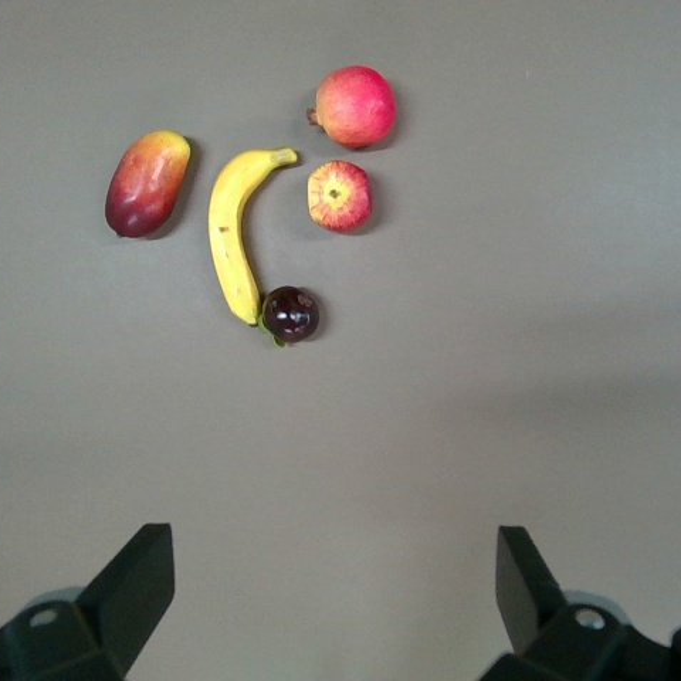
* **the apple at x=338, y=185 approach depth from the fingertips (m):** 0.387
* **gripper-frame vertical shift to the apple at x=338, y=185 (m):** up by 0.186
